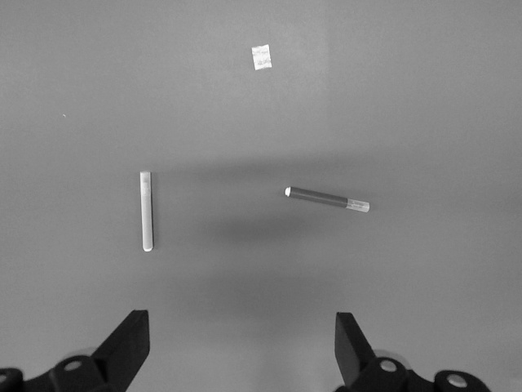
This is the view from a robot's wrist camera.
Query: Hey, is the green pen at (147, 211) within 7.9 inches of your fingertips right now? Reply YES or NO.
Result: NO
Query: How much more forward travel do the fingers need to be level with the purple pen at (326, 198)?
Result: In the pointing direction, the distance still to close between the jaws and the purple pen at (326, 198) is 12.9 inches.
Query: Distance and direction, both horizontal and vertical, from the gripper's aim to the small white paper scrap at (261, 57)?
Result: In the plane at right angles to the fingers, the tool must move to align with the small white paper scrap at (261, 57) by 0.3 inches right and 9.2 inches up.
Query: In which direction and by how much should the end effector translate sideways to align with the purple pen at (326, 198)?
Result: The left/right gap between the gripper fingers and the purple pen at (326, 198) measures 4.2 inches right.
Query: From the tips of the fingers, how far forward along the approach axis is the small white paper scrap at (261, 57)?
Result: Only counting the approach direction, the small white paper scrap at (261, 57) is forward of the fingertip plane by 11.6 inches.
